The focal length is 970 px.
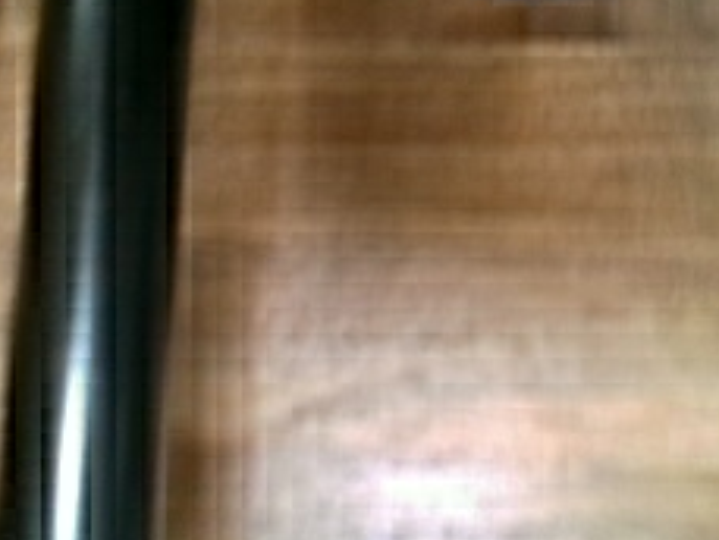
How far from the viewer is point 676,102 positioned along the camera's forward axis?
0.642 feet

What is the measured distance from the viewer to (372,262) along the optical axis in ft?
0.644

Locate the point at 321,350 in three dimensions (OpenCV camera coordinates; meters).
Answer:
(-0.008, 0.016, 0.195)

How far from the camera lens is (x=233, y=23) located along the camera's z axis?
0.663 ft

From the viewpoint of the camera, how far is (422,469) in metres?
0.192

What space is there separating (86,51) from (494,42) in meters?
0.096

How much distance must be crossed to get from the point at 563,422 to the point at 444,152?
59 millimetres

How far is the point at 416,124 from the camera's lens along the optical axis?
0.650 ft

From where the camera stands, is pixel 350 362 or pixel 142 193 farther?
pixel 350 362

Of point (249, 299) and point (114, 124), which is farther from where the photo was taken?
point (249, 299)

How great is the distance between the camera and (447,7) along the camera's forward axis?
20.0 centimetres

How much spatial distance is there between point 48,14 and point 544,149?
0.339 feet

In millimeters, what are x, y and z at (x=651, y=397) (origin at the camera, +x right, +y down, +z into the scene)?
(57, 25, 191)

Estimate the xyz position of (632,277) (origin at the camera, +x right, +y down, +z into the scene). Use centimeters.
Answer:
(5.4, 0.1, 19.3)

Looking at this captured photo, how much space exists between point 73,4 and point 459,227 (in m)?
0.092

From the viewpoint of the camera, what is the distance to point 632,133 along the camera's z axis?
196mm

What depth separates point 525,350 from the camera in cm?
19.3

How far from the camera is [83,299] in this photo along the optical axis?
12.8 cm

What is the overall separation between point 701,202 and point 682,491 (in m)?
0.056

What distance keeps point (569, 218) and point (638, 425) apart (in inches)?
1.67
